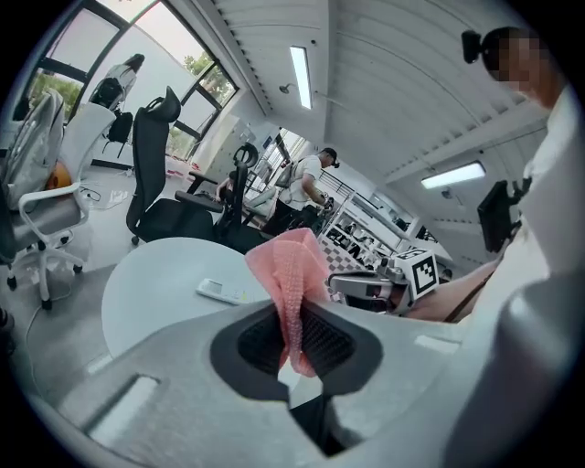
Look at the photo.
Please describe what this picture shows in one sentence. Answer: A wide-angle view from a gripper shows a pink cloth held between its dark jaws near a round white table, with office chairs and people in the room beyond.
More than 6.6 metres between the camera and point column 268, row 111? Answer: no
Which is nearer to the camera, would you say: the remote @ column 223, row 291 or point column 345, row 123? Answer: the remote @ column 223, row 291
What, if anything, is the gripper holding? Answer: The gripper is holding a pink, textured cloth.
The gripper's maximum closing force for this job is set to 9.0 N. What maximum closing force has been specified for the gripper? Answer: 9.0 N
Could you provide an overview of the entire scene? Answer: The photo shows a bright indoor workspace with large windows, ceiling lights and several office chairs. In the foreground, a gripper holds a pink cloth beside a round white table with a white remote-like device on it. A person is close by on the right, and other people are visible in the background.
